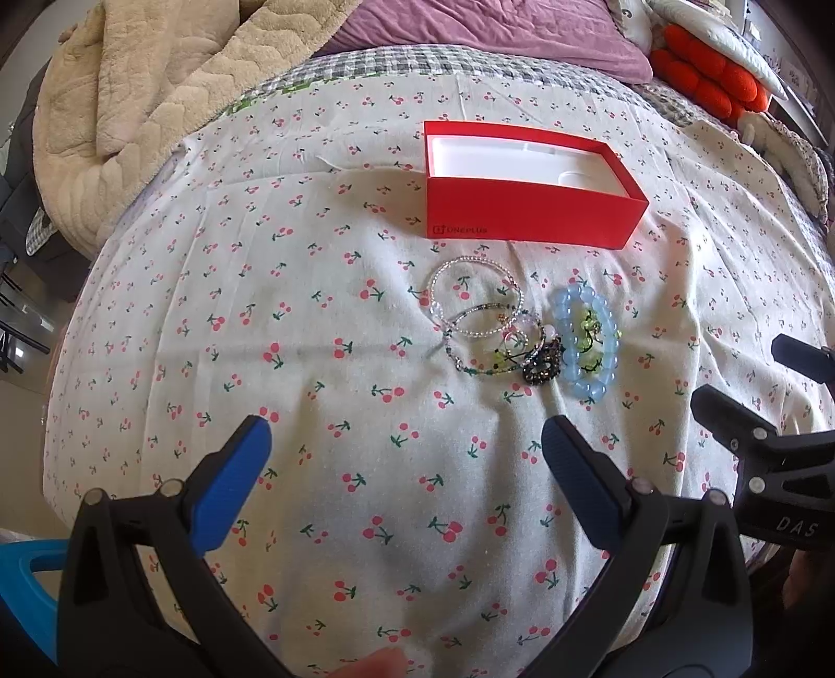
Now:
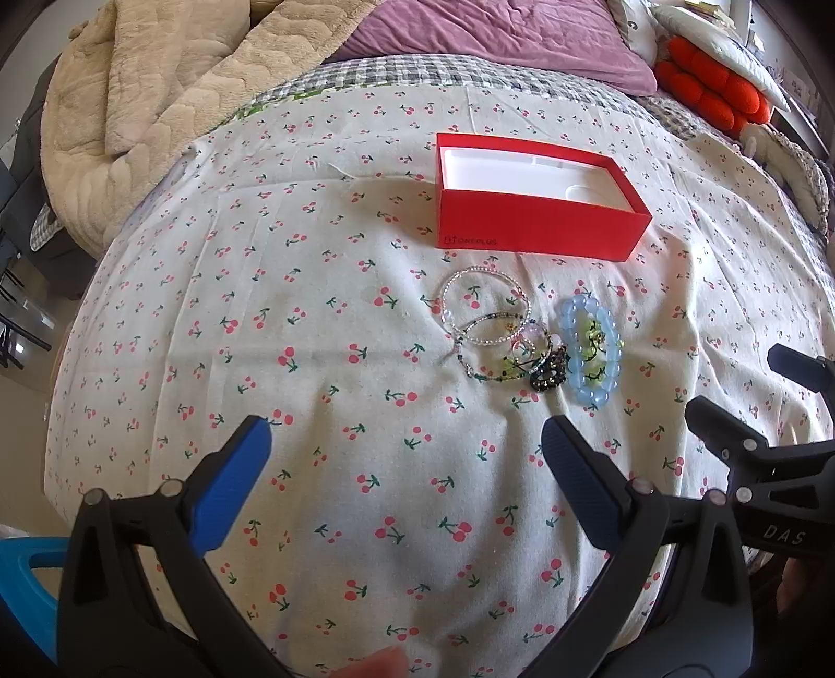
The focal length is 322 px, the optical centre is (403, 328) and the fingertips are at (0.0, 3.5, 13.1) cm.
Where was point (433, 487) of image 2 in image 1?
[421, 486]
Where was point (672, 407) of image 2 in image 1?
[673, 399]
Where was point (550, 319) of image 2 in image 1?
[544, 310]
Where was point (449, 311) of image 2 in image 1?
[438, 303]
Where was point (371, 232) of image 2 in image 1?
[357, 223]
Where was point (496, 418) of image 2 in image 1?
[487, 413]
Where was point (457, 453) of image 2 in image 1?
[447, 450]
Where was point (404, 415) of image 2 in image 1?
[391, 411]
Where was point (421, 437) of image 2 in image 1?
[408, 434]
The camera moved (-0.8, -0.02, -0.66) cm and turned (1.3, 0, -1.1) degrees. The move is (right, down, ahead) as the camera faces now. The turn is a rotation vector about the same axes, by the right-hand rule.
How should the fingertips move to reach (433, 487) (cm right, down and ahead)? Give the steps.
Match in image 1: (421, 486)
Lens distortion: too large to triangulate
Depth by eye ≈ 15.9 cm
Right of the camera ≈ 1.6 cm
Down from the camera ≈ 8.6 cm
Offset = (right, down, depth) − fingertips = (1.6, 8.6, 15.9) − (0.0, 3.5, 13.1) = (1.6, 5.1, 2.8) cm
Between the fingers? no
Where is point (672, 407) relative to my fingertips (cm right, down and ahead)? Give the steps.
Match in image 1: (673, 399)
Lens distortion: too large to triangulate
Depth by eye ≈ 15.3 cm
Right of the camera ≈ 17.9 cm
Down from the camera ≈ 5.2 cm
Offset = (right, down, depth) − fingertips = (17.9, 5.2, 15.3) − (0.0, 3.5, 13.1) = (17.9, 1.7, 2.2) cm
Between the fingers? no
